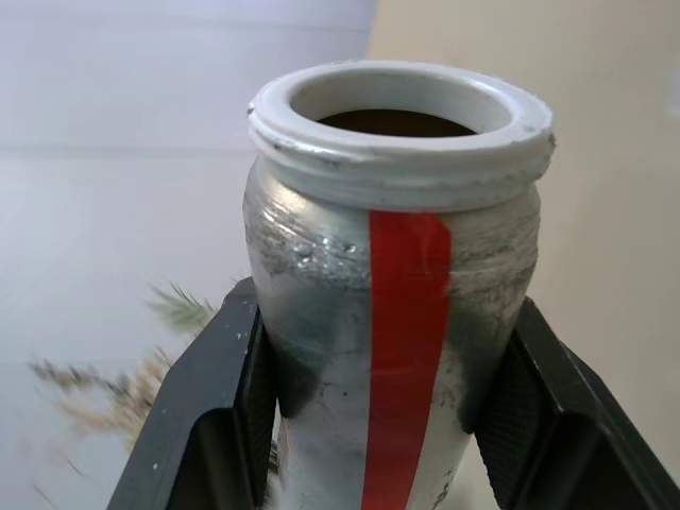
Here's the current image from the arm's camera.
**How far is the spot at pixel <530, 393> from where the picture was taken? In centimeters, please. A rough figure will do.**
6 cm

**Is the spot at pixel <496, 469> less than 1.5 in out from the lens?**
no

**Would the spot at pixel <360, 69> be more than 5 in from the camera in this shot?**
no

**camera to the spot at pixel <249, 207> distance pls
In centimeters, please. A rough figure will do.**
6 cm

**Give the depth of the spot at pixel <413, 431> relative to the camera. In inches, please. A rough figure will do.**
3 in

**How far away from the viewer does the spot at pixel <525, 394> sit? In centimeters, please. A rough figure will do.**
6 cm

